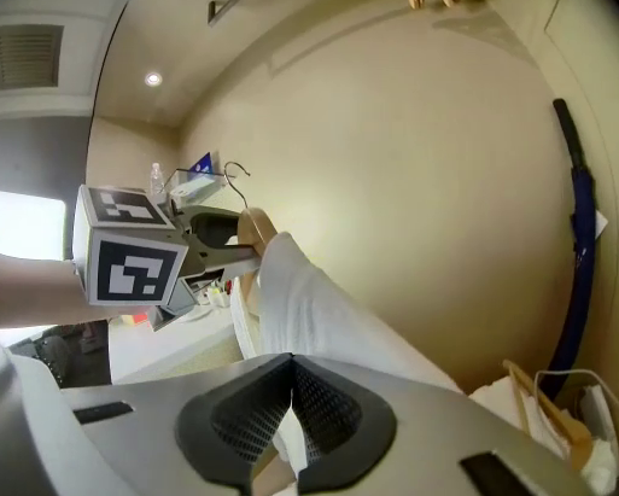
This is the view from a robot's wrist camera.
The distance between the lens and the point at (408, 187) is 41.4 cm.
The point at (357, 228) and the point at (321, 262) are 15.3 cm apart.
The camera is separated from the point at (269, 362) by 9.0 cm.
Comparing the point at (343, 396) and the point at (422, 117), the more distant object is the point at (422, 117).
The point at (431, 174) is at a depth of 38.2 cm.
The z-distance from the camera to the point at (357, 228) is 49.4 cm.
